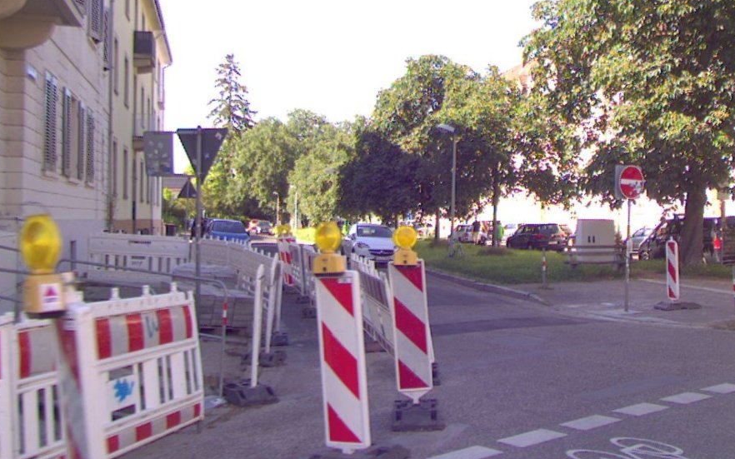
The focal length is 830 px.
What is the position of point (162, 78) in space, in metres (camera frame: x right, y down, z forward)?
(-12.58, -8.99, 51.85)

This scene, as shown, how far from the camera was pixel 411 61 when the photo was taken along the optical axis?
38.8 metres

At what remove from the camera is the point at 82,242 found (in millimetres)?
19015

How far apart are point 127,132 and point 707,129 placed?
21460 millimetres

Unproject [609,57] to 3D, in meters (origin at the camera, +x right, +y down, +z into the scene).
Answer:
(6.81, -4.64, 22.81)

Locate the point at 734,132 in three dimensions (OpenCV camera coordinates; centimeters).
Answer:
(932, -238, 2047)

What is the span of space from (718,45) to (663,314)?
9914 mm

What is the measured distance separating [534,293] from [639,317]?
12.4 ft

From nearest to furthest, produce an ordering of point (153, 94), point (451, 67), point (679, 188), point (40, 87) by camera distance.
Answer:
point (40, 87) → point (679, 188) → point (451, 67) → point (153, 94)

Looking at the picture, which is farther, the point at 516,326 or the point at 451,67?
the point at 451,67

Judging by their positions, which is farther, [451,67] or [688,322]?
[451,67]

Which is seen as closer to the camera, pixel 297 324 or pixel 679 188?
pixel 297 324

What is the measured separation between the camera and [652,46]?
2124 centimetres

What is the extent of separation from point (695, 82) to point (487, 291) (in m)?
8.40

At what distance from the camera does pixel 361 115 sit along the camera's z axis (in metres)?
50.2

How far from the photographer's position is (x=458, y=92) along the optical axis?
32563mm

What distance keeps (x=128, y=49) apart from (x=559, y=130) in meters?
16.6

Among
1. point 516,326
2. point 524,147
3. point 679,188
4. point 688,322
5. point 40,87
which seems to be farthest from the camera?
point 524,147

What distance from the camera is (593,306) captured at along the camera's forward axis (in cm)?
1574

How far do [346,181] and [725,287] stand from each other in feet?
107

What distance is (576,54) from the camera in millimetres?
25597

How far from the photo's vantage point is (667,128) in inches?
890

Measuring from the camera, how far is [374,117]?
4178cm
